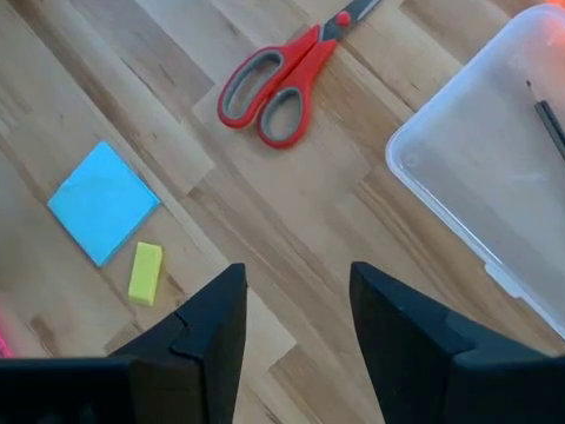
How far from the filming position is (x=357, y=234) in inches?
11.01

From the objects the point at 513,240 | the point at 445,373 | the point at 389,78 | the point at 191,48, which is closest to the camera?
the point at 445,373

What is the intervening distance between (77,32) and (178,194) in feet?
0.594

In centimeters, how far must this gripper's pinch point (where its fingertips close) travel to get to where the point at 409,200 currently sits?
18.7

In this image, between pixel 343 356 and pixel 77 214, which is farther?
pixel 77 214

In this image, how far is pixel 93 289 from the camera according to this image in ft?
1.036

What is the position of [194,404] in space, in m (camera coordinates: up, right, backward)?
(-0.028, -0.013, -0.054)

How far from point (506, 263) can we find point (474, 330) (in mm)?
225

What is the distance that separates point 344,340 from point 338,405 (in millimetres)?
47

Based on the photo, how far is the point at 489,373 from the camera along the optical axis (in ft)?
0.172

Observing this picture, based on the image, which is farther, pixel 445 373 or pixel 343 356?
pixel 343 356

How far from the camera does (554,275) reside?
25.5 centimetres

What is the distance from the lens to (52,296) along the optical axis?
1.058 feet

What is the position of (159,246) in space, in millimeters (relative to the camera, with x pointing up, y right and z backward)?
(-28, -99, -304)

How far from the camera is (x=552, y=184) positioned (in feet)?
0.849

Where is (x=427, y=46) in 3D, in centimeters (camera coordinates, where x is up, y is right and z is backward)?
(12.0, 10.5, -27.9)

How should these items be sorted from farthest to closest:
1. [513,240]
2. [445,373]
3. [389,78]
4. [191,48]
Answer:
[191,48]
[389,78]
[513,240]
[445,373]

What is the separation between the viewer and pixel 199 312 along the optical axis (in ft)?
0.239

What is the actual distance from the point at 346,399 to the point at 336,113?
0.209 m

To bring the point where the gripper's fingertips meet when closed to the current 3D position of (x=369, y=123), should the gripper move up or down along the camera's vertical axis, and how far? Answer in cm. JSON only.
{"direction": "up", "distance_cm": 8.4}

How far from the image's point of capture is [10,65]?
0.347 meters

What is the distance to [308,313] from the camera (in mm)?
282

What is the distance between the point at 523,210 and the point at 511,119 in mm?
62

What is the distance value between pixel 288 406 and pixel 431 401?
0.243m

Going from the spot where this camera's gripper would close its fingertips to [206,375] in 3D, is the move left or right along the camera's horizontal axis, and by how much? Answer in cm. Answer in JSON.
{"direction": "left", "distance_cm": 1.9}

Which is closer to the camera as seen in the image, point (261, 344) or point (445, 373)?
point (445, 373)

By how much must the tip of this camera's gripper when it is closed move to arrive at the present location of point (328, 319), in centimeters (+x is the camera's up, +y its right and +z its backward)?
(-6.0, 2.7, -17.0)
